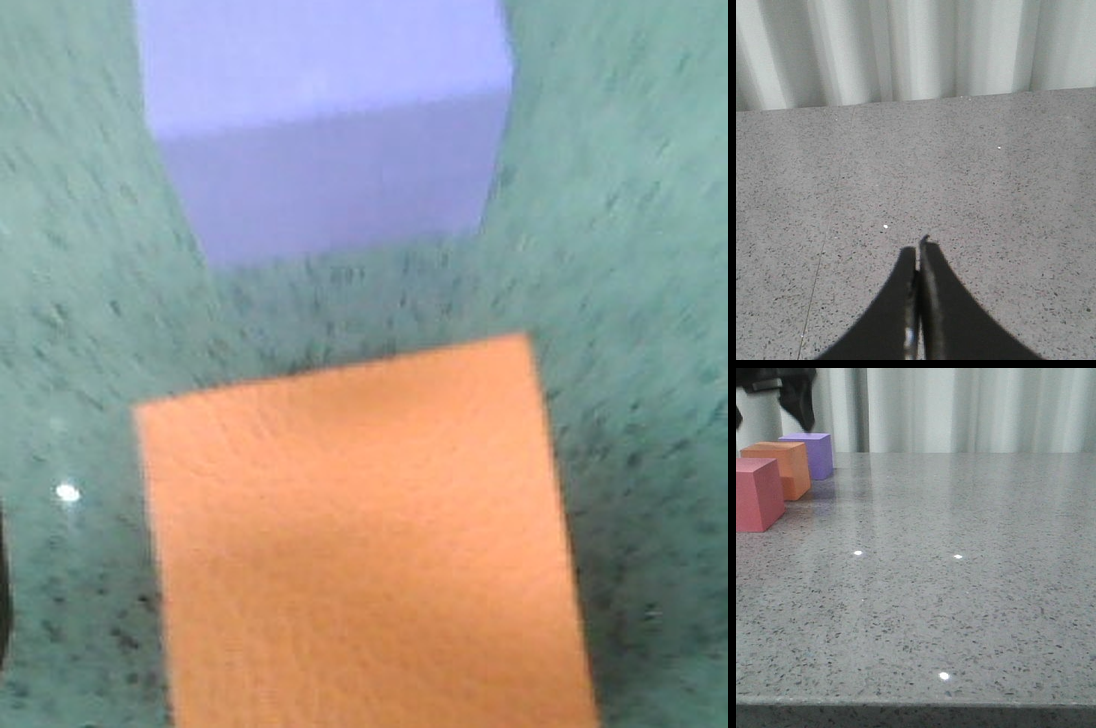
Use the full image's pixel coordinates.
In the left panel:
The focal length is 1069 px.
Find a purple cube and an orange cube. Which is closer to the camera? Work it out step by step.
Purple cube: at (320, 22), depth ≈ 18.3 cm
Orange cube: at (364, 580), depth ≈ 15.2 cm
Depths: 15.2 < 18.3
Closer to the camera: orange cube
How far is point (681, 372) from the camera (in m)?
0.225
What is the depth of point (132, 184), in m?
0.240
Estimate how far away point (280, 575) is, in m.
0.153
